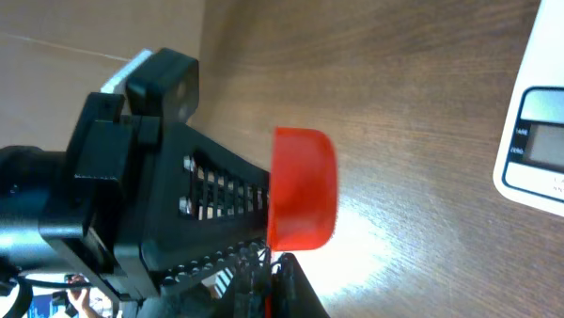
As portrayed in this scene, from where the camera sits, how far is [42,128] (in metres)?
0.66

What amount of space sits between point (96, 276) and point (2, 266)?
0.04m

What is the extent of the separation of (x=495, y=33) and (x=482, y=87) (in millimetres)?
35

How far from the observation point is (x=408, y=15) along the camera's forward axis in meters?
0.26

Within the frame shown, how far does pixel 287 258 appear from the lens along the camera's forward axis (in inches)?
3.40

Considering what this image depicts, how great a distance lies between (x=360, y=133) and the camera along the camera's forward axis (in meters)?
0.30

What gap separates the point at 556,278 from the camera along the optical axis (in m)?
0.17

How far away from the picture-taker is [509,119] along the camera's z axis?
173mm

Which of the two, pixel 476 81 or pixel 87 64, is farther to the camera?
pixel 87 64

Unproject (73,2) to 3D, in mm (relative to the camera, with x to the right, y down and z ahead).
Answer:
(-453, -341, 644)

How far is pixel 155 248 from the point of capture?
10.9cm

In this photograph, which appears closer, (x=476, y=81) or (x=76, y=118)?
(x=476, y=81)

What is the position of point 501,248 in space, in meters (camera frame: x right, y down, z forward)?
(0.135, 0.055, 0.190)

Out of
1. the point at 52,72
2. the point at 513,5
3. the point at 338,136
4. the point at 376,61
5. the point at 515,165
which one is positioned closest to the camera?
the point at 515,165

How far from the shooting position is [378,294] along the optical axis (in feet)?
0.88

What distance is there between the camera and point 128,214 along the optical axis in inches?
4.46

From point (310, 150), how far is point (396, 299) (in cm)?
20.9

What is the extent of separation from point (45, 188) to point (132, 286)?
2.15 inches

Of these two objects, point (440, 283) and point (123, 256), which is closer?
point (123, 256)

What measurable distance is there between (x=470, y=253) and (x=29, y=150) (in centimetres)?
25.8

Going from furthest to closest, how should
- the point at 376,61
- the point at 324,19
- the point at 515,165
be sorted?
the point at 324,19 → the point at 376,61 → the point at 515,165

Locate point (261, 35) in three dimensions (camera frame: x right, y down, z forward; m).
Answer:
(-0.033, -0.200, 0.489)
